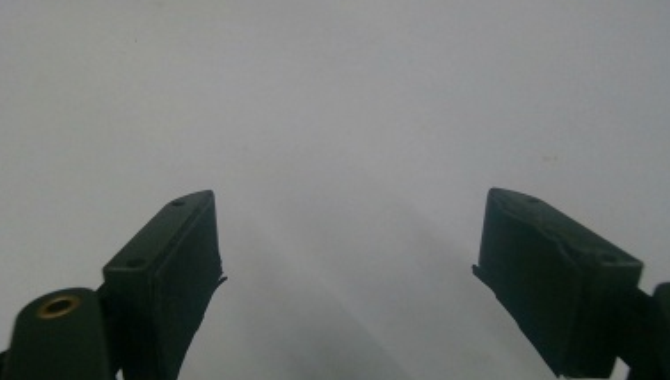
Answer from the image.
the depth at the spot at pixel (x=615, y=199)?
Approx. 18.8 centimetres
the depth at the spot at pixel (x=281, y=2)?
Approx. 24.7 centimetres
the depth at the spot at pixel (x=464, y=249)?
Approx. 16.6 centimetres
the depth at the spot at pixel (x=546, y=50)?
Approx. 24.5 centimetres
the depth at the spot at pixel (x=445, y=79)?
Approx. 22.2 centimetres
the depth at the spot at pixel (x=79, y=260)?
Approx. 14.4 centimetres
